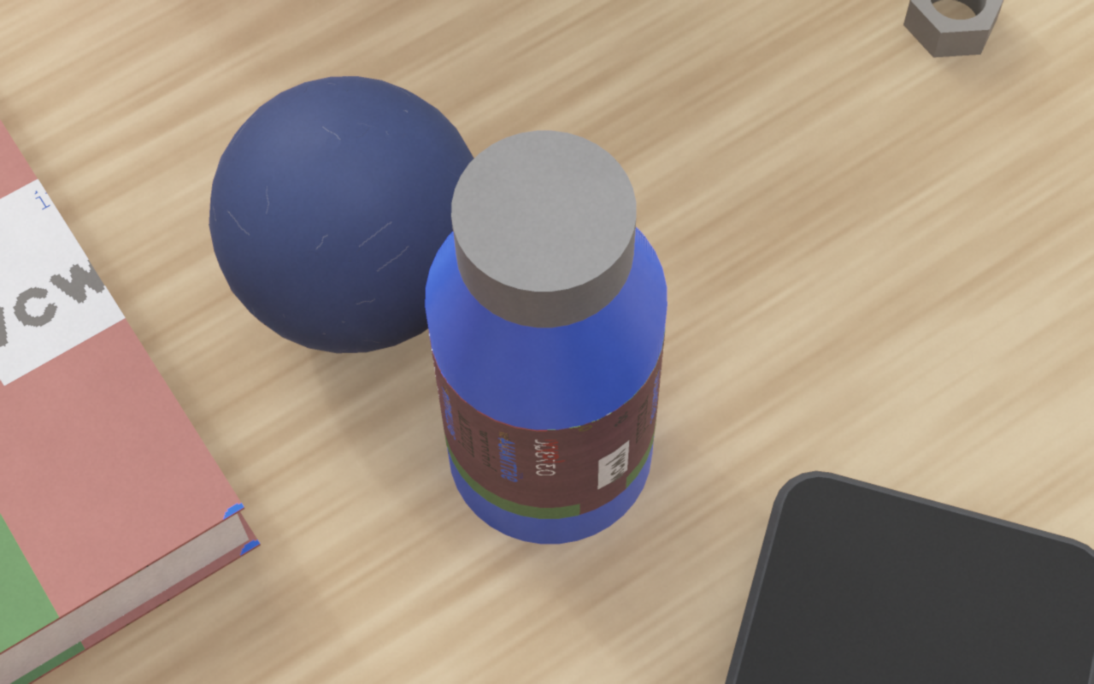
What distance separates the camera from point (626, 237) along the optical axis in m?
0.303

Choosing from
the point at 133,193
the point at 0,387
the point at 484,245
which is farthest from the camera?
the point at 133,193

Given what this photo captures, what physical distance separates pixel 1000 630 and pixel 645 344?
10.1 cm

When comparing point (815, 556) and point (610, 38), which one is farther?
point (610, 38)

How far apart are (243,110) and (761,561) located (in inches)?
6.25

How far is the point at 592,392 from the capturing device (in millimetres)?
323

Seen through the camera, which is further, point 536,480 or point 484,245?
point 536,480

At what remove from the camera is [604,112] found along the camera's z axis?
1.416ft

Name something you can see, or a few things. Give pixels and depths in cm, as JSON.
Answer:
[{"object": "ball", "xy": [337, 211], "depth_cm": 35.9}]

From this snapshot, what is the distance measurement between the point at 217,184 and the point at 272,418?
2.11 inches

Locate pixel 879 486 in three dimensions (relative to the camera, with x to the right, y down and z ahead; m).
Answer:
(0.068, 0.029, 0.384)

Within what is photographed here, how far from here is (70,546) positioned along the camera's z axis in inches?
14.33

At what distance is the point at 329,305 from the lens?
36.7cm

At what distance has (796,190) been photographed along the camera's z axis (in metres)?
0.422

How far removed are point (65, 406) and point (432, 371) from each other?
7.7 centimetres

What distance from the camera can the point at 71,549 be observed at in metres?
0.364

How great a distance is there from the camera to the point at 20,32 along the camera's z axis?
17.44 inches

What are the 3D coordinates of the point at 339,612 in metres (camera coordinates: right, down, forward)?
(-0.042, 0.055, 0.381)
